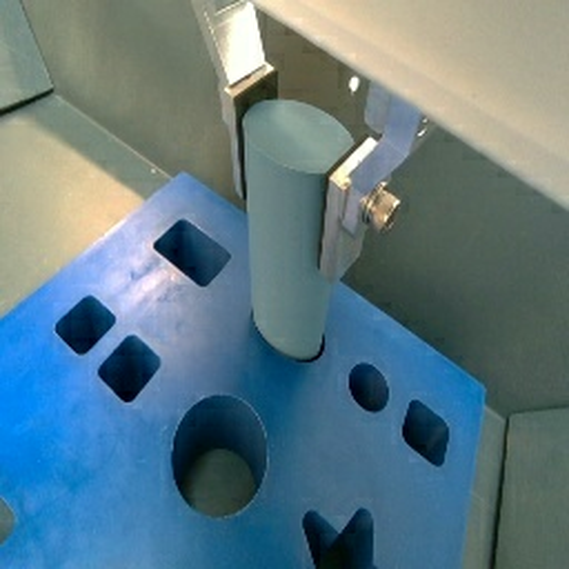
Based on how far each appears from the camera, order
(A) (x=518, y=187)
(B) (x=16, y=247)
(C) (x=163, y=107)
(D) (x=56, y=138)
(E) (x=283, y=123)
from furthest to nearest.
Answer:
(D) (x=56, y=138) → (C) (x=163, y=107) → (B) (x=16, y=247) → (A) (x=518, y=187) → (E) (x=283, y=123)

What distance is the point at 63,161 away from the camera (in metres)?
0.324

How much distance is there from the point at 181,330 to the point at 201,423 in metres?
0.039

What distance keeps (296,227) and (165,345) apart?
0.300 feet

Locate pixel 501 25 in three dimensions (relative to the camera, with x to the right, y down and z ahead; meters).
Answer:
(0.039, -0.034, 0.060)

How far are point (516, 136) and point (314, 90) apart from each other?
0.193m

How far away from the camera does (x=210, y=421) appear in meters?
0.184

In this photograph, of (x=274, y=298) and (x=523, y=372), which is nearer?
(x=274, y=298)

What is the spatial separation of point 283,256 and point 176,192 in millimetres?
133

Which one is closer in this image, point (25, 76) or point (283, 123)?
point (283, 123)

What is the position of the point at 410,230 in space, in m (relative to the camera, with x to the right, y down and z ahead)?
(0.092, -0.028, 0.241)

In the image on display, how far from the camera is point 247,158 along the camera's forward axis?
128 mm

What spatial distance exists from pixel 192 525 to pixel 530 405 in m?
0.229

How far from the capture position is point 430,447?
0.190m

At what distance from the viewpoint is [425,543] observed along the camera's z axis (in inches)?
5.86

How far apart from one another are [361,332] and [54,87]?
38.5 cm

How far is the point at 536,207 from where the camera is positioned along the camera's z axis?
202 millimetres

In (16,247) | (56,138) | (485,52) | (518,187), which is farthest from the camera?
(56,138)

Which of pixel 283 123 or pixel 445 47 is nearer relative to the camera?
pixel 445 47

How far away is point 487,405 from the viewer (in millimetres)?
249

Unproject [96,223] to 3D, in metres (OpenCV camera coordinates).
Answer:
(-0.152, -0.038, 0.289)

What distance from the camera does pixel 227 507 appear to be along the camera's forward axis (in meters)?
0.192

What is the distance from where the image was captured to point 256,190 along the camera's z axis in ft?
0.428
